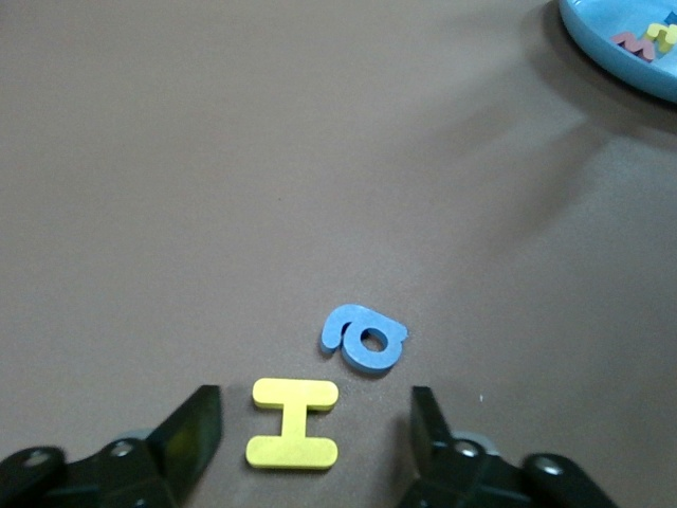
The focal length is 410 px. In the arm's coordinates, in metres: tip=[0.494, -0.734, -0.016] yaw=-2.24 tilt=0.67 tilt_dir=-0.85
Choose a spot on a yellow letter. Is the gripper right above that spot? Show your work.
Yellow letter: pixel (294, 424)
Spot straight below the gripper: (316, 413)
Offset right in the image ≈ -0.009 m
Offset up in the image ≈ -0.008 m
Image right, in the arm's axes = (cos(yaw), sin(yaw)) = (cos(-2.24), sin(-2.24)) = (-0.620, -0.784)
Image up, in the arm's axes = (-sin(yaw), cos(yaw)) = (0.784, -0.620)
Move = offset right × image right + offset up × image up = -0.009 × (-0.620, -0.784) + (-0.008) × (0.784, -0.620) = (-0.001, 0.012) m
Goal = tip + move = (0.494, -0.734) + (-0.001, 0.012) = (0.493, -0.722) m
Length of the move = √((-0.001)² + 0.012²) = 0.012 m
Lined up (within 0.02 m)? 0.012 < 0.02, so yes
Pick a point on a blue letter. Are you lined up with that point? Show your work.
Blue letter: pixel (362, 339)
Spot straight below the gripper: (316, 413)
Offset right in the image ≈ 0.018 m
Offset up in the image ≈ 0.027 m
Image right, in the arm's axes = (cos(yaw), sin(yaw)) = (cos(-2.24), sin(-2.24)) = (-0.620, -0.784)
Image up, in the arm's axes = (-sin(yaw), cos(yaw)) = (0.784, -0.620)
Move = offset right × image right + offset up × image up = 0.018 × (-0.620, -0.784) + 0.027 × (0.784, -0.620) = (0.010, -0.031) m
Goal = tip + move = (0.494, -0.734) + (0.010, -0.031) = (0.504, -0.765) m
Length of the move = √(0.010² + (-0.031)²) = 0.033 m
Lined up (within 0.02 m)? 0.033 ≥ 0.02, so no
